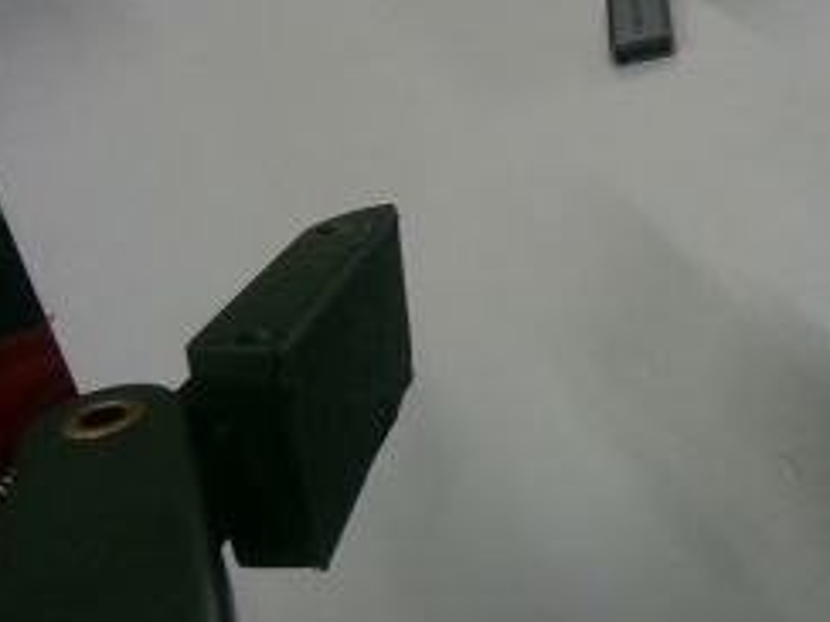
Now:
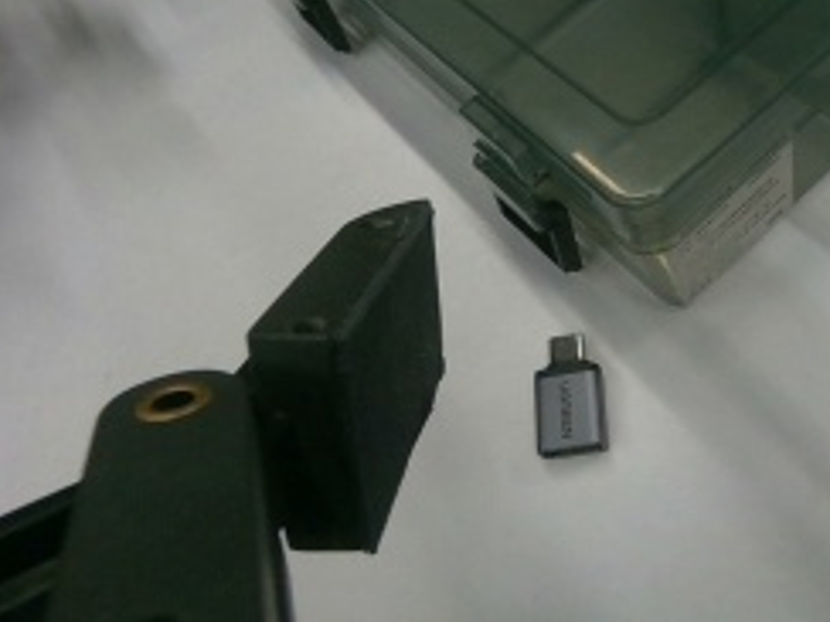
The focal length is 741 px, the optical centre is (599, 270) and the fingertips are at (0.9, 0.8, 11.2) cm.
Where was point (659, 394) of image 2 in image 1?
[721, 10]
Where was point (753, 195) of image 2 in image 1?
out of view
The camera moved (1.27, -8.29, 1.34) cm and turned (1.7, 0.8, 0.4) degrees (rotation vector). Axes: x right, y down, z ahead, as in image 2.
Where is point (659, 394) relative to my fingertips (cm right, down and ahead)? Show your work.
In image 1: (721, 10)
Lens distortion: small
Corrected for the turn = (721, 10) rotated by (-1.7, -0.8, -0.4) degrees = (708, 34)
Shift in y = 34 - 394 = -360 px
Pixels from centre = 34 - 270 = -236 px
Depth = (focal length * move down - pixels from centre * move ahead) / shift = (741 * (-8.29) - (-236) * 1.34) / (-360) = (-6142.89 - (-316.24)) / (-360) = -5826.65 / (-360) = 16.2 cm
Right of the camera = (x - centre x) * depth / focal length = (659 - 599) * 16.2 / 741 = 1.3 cm
Down from the camera = (y - centre y) * depth / focal length = (394 - 270) * 16.2 / 741 = 2.7 cm
From the fingertips = (right, down, depth) - fingertips = (1.3, 2.7, 16.2) - (0.9, 0.8, 11.2) = (0.4, 1.9, 5.0) cm
Is that point where the fingertips would close? no
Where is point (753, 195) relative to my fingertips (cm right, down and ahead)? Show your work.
In image 1: out of view, so can't triangulate
Depth: about 15.4 cm
Right of the camera = (x - centre x) * depth / focal length = (753 - 599) * 15.4 / 741 = 3.2 cm
Down from the camera = (y - centre y) * depth / focal length = (195 - 270) * 15.4 / 741 = -1.6 cm
From the fingertips = (right, down, depth) - fingertips = (3.2, -1.6, 15.4) - (0.9, 0.8, 11.2) = (2.3, -2.4, 4.2) cm
Is that point where the fingertips would close? no
